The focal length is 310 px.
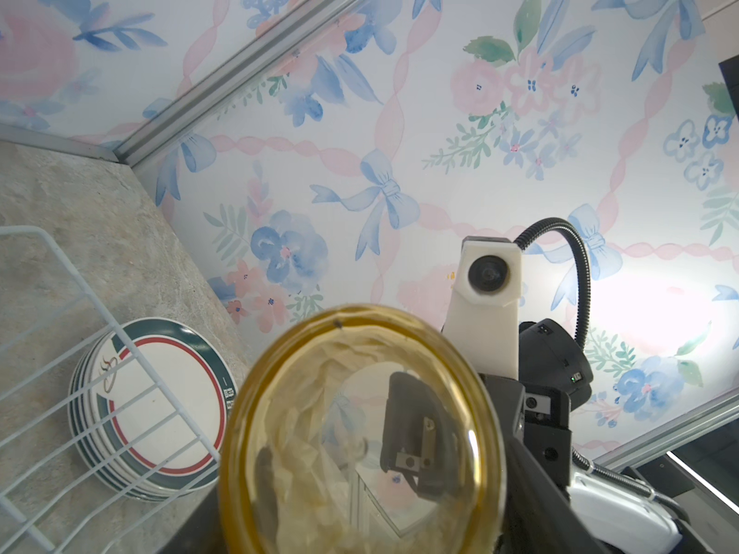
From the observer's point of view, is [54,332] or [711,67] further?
[711,67]

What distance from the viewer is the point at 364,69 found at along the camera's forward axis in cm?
54.9

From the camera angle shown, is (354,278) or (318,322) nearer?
(318,322)

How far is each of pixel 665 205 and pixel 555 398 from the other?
63.0cm

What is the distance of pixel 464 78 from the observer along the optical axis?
54.9 cm

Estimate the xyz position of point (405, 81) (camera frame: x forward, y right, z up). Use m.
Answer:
(0.551, 0.063, 0.319)

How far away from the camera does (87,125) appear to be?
462 mm

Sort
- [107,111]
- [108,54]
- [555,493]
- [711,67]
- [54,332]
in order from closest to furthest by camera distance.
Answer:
1. [555,493]
2. [54,332]
3. [108,54]
4. [107,111]
5. [711,67]

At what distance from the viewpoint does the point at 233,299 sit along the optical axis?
62.6 centimetres

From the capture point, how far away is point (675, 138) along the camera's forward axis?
0.562 meters

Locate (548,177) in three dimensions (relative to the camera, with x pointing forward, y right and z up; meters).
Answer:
(0.575, 0.330, 0.170)

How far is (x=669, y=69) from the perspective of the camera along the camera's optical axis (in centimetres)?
54.4

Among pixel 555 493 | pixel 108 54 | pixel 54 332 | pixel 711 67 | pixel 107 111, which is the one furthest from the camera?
pixel 711 67

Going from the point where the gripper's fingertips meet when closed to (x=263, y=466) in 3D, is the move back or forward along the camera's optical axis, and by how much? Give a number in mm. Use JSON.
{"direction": "back", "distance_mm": 30}

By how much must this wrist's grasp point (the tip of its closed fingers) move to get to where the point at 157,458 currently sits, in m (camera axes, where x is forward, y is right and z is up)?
(0.196, -0.199, -0.107)

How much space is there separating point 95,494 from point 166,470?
5.1 centimetres

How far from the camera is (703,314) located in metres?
0.624

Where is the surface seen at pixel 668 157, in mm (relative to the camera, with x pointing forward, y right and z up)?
(568, 543, 203)

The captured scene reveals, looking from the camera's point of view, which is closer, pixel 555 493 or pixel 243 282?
pixel 555 493

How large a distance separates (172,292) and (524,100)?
2.153ft

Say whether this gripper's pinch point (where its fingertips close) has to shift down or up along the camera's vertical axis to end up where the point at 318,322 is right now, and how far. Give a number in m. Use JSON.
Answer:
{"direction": "up", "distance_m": 0.043}

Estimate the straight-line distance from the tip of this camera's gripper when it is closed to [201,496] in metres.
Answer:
0.356

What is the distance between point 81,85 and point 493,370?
565mm

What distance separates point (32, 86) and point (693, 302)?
1.097 m

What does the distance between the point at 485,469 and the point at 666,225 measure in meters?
0.765

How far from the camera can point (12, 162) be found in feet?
1.119

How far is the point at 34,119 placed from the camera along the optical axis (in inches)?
15.76
